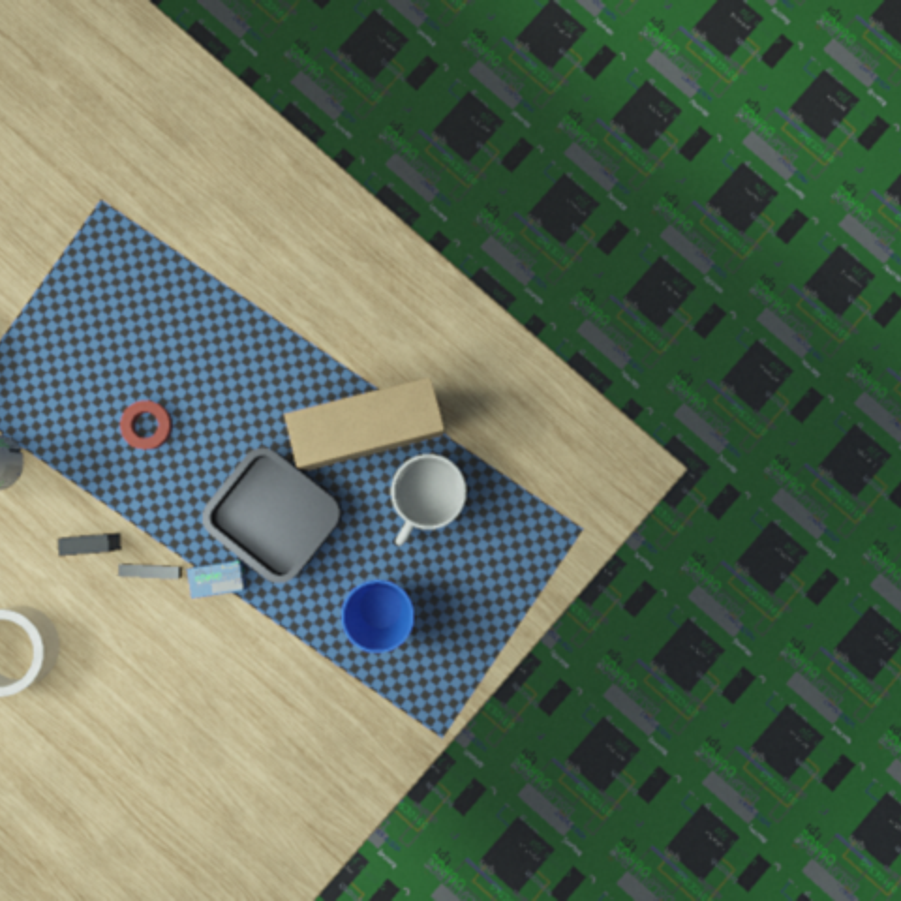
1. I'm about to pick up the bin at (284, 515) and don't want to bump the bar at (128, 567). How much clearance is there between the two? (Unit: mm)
57 mm.
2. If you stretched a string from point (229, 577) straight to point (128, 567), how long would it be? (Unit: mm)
118 mm.
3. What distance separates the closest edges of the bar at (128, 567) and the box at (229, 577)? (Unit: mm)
11 mm.
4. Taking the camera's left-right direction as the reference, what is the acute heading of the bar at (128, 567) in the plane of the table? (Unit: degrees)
3 deg.
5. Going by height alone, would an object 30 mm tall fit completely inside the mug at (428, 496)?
Yes.
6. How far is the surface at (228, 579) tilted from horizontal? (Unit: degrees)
0 deg.
